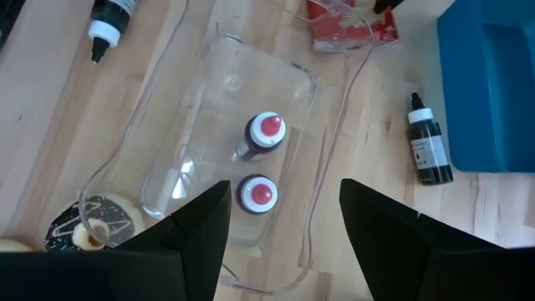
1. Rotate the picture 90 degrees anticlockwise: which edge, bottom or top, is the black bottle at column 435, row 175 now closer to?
Top
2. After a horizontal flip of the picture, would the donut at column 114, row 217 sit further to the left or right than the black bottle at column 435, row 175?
Right
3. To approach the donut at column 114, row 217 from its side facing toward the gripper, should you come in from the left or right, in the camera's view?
Right
